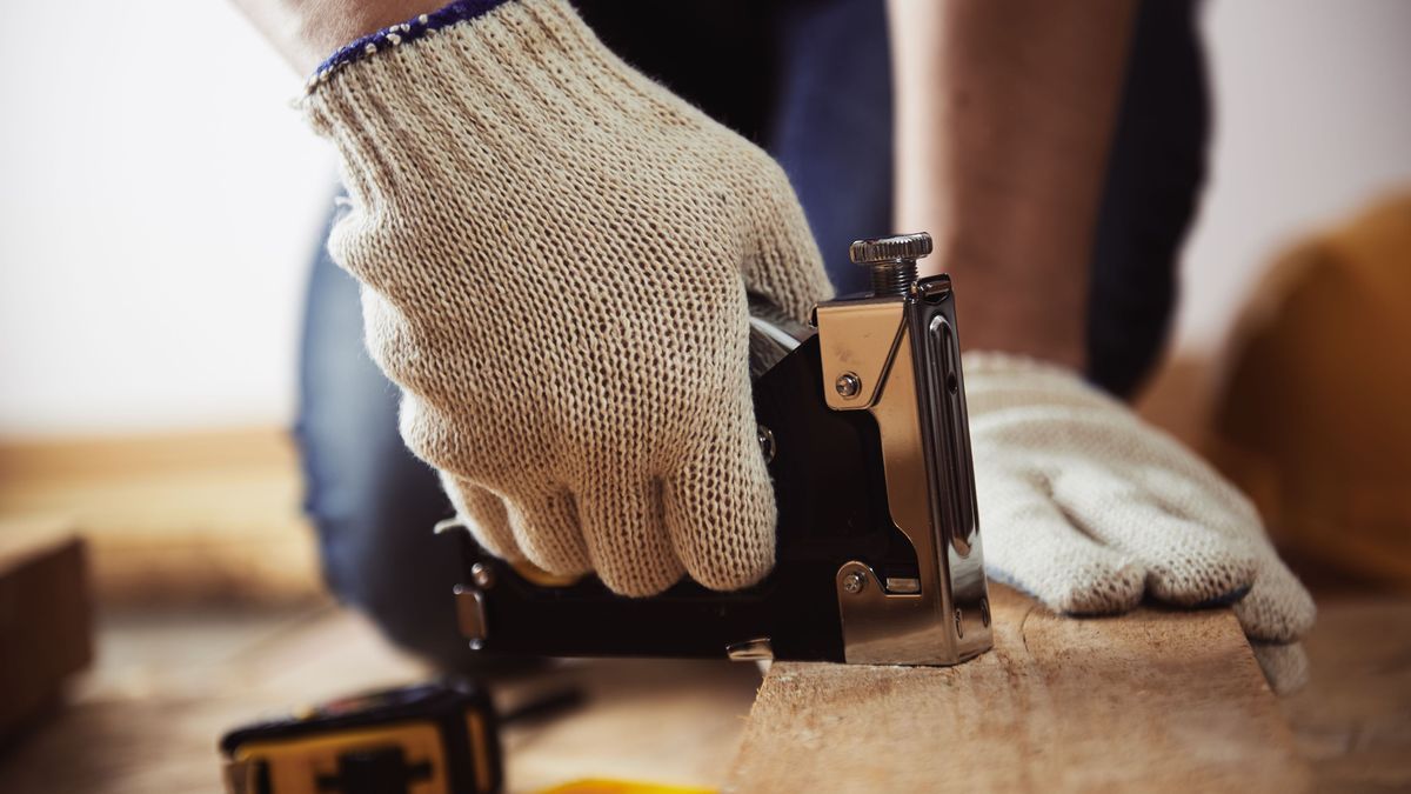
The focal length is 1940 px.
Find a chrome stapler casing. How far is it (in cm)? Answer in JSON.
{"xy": [833, 514], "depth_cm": 51.6}
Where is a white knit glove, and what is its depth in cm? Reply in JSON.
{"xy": [1119, 512], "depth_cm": 54.9}
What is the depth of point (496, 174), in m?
0.503
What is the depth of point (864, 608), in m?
0.511
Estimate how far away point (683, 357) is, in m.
0.496
